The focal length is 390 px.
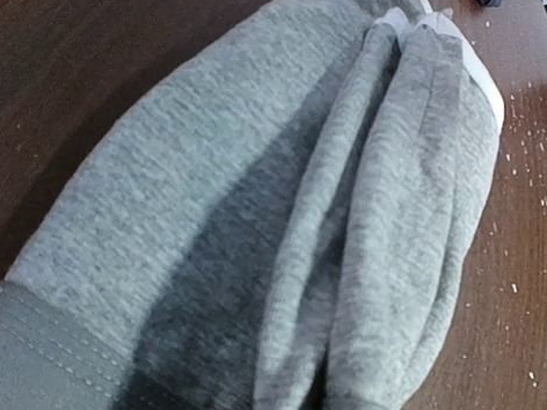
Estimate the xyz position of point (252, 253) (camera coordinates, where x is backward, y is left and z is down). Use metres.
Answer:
(-0.087, 0.005, 0.011)

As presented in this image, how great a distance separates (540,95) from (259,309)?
343 mm

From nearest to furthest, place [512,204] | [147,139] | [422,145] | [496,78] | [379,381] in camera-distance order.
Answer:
[379,381], [147,139], [422,145], [512,204], [496,78]

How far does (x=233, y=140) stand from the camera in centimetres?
9.4

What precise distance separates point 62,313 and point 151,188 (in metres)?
0.032

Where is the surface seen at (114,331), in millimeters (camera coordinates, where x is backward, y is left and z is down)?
(-69, 31, 24)

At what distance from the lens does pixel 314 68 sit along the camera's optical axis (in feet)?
0.374

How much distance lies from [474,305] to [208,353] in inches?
4.96

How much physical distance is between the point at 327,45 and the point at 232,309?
0.088 metres

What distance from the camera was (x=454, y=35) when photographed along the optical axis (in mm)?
142

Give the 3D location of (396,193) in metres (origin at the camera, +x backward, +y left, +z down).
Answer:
(-0.090, -0.029, -0.003)

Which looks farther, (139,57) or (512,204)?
(512,204)

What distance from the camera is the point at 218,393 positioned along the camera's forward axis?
0.074 metres

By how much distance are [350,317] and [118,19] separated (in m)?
0.109

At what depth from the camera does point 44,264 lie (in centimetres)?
6.6

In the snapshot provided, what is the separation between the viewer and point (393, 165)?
9.4 centimetres

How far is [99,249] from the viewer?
0.235ft

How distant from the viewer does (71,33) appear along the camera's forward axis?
0.325 feet

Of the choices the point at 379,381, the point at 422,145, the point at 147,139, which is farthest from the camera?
the point at 422,145

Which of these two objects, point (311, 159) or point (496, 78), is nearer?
point (311, 159)

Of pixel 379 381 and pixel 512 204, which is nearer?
pixel 379 381

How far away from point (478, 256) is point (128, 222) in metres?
0.150

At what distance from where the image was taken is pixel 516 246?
0.599 ft
